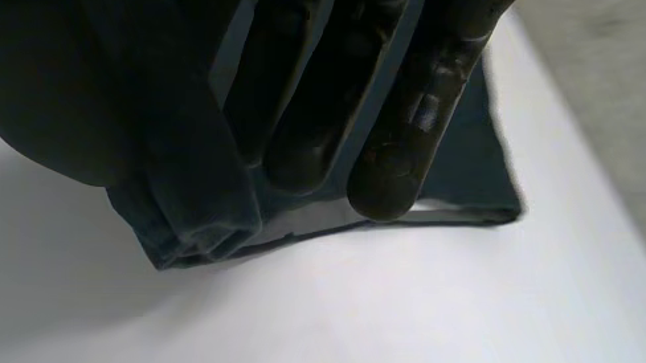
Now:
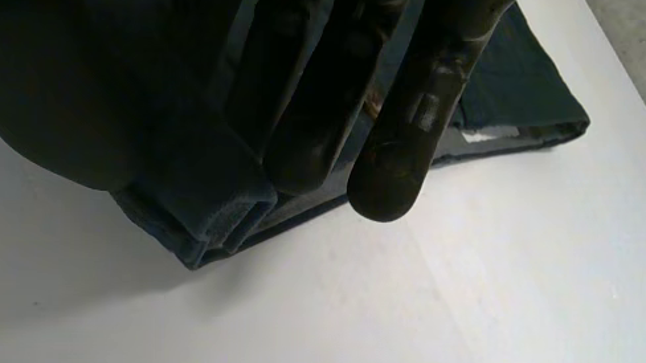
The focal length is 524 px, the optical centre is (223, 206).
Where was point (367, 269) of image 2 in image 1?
[246, 311]
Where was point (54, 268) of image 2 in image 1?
out of view
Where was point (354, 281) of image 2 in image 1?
[230, 325]
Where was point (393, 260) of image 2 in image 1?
[276, 299]
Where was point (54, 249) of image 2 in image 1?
out of view
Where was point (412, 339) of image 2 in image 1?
out of view
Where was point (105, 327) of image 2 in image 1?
out of view
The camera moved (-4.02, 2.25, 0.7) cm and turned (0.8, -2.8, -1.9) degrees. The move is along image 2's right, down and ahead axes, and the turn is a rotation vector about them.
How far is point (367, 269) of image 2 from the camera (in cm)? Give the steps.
Same point in image 1: (246, 311)
Lens distortion: small
With the camera's turn undone = (246, 311) rotated by (-0.8, 2.8, 1.9) degrees = (268, 320)
Parallax in x = 268 - 367 = -99 px
Pixels from centre = 268 - 223 = 45 px
Depth = (focal length * move right - pixels from centre * move ahead) / parallax = (524 * (-4.02) - 45 * 0.7) / (-99) = (-2106.48 - 31.5) / (-99) = -2137.98 / (-99) = 21.6 cm
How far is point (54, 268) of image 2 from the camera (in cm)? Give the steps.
Same point in image 1: out of view, so can't triangulate
Estimated depth ≈ 14.5 cm
